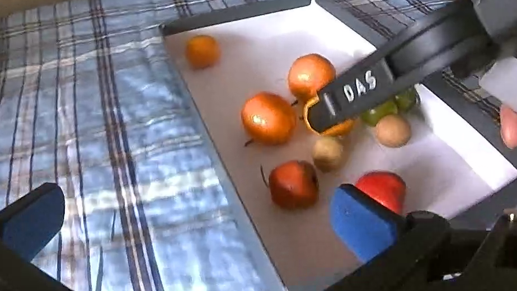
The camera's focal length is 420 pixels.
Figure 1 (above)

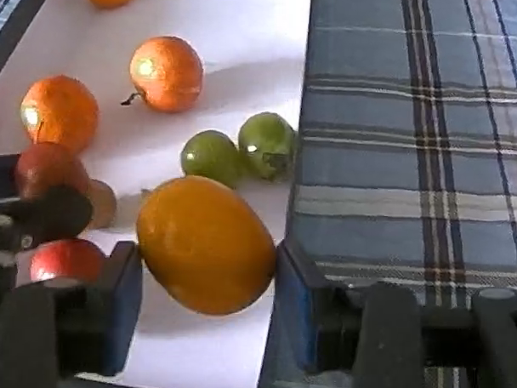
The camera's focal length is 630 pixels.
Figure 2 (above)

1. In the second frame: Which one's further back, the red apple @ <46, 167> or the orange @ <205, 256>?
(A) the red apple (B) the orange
A
